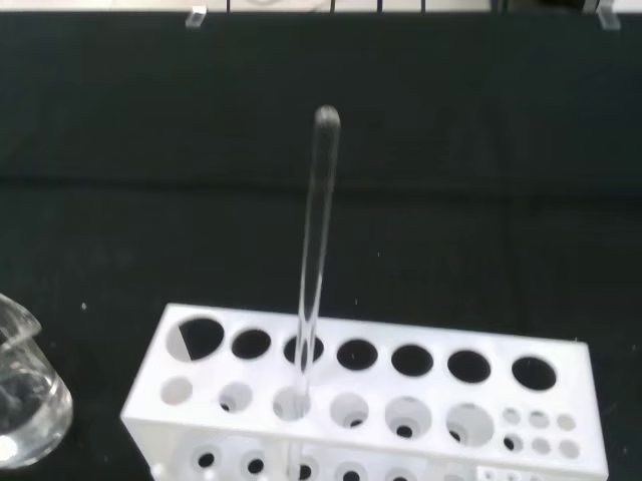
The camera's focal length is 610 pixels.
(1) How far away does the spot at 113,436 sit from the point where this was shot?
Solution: 38.9 cm
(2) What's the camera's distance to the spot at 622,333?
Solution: 42.6 cm
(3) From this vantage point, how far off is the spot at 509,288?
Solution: 45.7 cm
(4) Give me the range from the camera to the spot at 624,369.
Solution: 40.6 cm
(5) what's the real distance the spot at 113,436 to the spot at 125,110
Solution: 36.6 cm
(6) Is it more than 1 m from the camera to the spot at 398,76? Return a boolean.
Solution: false
